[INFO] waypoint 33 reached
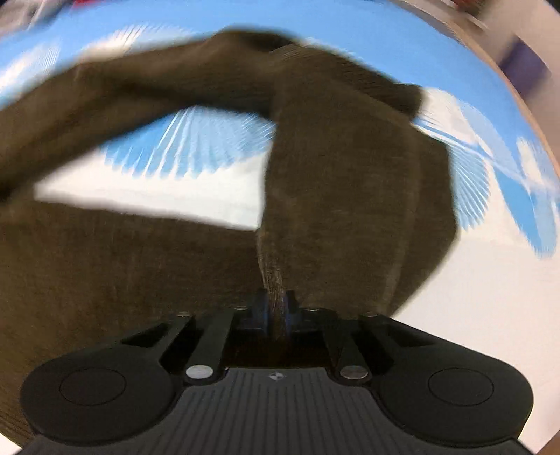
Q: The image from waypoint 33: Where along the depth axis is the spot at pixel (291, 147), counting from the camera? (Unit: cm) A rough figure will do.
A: 23 cm from the camera.
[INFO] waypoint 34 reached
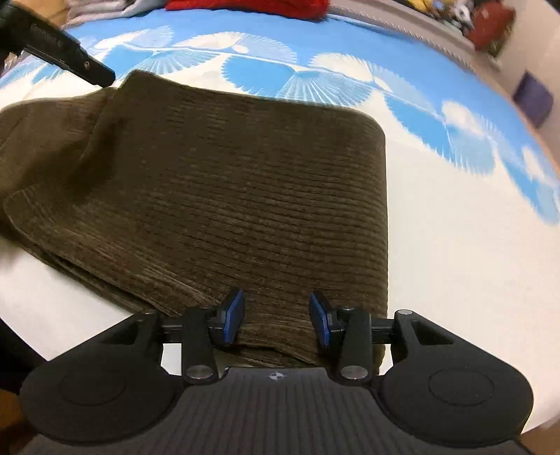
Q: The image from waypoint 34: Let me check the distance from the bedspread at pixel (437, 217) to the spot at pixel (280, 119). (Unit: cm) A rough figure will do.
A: Roughly 22 cm in a straight line.
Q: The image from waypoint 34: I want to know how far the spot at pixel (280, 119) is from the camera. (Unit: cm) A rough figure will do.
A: Roughly 24 cm from the viewpoint.
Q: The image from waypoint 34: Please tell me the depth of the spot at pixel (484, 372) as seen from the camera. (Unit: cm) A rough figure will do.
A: Approximately 5 cm.
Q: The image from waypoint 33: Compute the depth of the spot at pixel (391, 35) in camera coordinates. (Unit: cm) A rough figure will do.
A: It's 45 cm away.
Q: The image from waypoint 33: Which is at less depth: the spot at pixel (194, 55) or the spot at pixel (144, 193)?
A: It looks like the spot at pixel (144, 193) is nearer.
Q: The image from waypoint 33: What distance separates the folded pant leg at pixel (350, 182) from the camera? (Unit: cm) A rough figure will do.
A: Close to 21 cm.
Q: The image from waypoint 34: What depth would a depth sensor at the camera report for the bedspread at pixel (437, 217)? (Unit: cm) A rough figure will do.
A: The depth is 28 cm.
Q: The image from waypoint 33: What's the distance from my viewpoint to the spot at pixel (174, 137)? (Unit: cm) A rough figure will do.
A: 23 cm, roughly.
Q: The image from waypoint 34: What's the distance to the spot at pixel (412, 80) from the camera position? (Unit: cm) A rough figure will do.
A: Somewhere near 51 cm.
